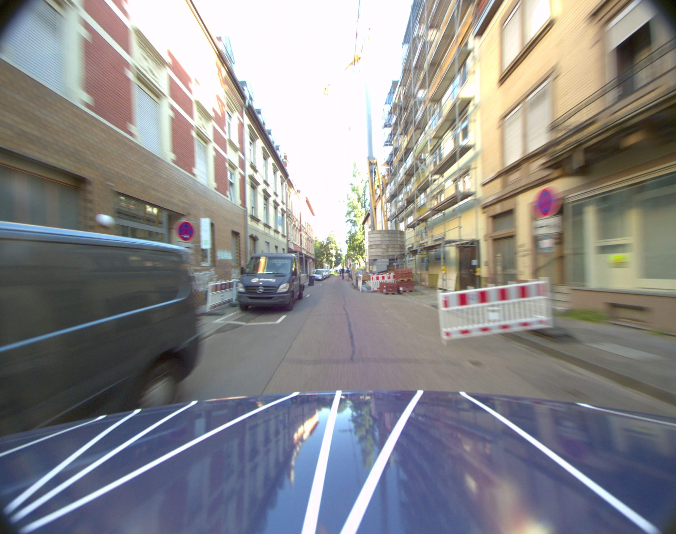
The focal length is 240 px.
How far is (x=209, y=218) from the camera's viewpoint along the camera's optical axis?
10958mm

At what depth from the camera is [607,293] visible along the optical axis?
596cm

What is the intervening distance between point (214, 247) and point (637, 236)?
545 inches

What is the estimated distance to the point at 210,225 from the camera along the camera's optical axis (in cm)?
1115

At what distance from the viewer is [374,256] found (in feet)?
61.7

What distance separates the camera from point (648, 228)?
536 centimetres

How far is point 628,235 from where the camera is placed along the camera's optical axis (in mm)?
5720

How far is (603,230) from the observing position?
20.6ft

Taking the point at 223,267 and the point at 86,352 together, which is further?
the point at 223,267

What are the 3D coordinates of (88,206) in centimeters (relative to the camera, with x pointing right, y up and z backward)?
(-581, 140, -567)

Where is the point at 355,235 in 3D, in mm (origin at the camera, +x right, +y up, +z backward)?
(4605, 8063, -62313)

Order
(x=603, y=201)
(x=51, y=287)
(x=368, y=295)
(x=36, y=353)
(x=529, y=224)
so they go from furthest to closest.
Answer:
(x=368, y=295) → (x=529, y=224) → (x=603, y=201) → (x=51, y=287) → (x=36, y=353)

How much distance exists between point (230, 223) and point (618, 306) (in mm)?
14641

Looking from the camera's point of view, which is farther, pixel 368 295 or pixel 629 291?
pixel 368 295

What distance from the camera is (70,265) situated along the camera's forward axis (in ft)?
5.78

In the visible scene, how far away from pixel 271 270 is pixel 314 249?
151ft

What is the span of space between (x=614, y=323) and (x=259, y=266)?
11.7m

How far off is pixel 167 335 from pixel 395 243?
692 inches

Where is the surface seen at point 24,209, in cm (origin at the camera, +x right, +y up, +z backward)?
(-611, 112, -475)

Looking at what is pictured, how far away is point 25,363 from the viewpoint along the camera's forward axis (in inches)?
55.9

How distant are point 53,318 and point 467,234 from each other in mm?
12829

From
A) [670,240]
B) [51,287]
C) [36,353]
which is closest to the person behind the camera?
[36,353]

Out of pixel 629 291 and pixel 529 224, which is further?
pixel 529 224
